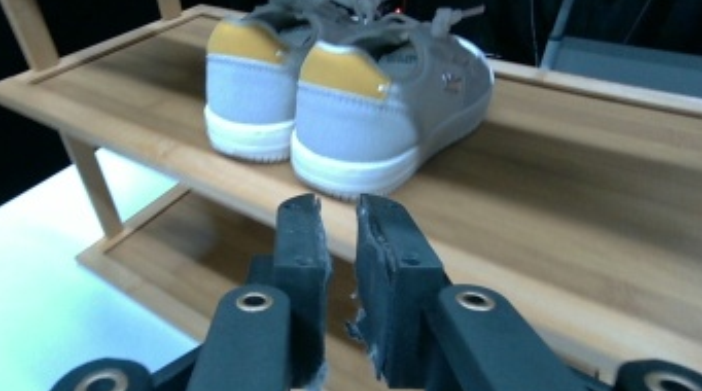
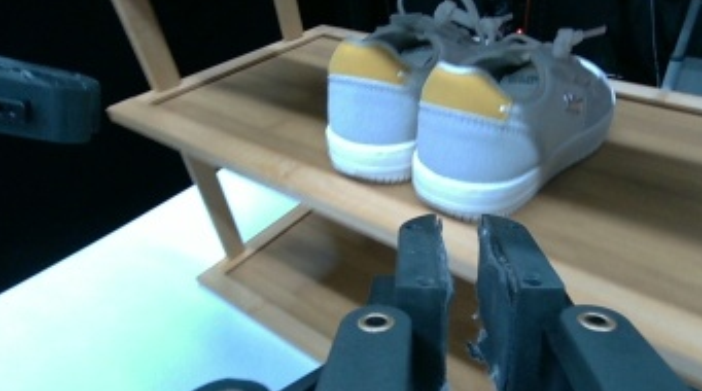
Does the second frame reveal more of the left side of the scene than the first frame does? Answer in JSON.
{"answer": "yes"}
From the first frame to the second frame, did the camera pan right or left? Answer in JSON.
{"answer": "left"}
